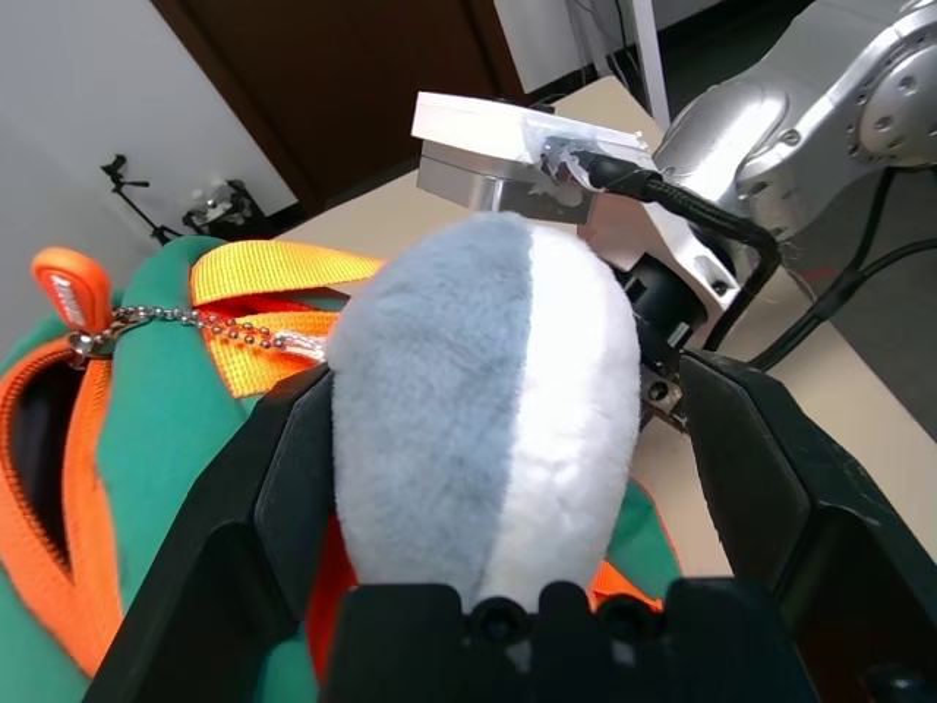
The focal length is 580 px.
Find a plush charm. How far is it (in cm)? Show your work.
Location: (483, 358)
Endpoints: (334, 412), (639, 412)
Apparent size = 639 - 334 = 305 px
Actual size ~ 5.7 cm
Depth = focal length * actual size / apparent size = 580 * 5.7 / 305 = 10.8 cm
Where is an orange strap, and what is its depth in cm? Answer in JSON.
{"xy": [242, 270], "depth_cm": 16.3}
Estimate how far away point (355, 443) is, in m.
0.10
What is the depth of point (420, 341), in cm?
10.2
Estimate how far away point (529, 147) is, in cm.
14.9
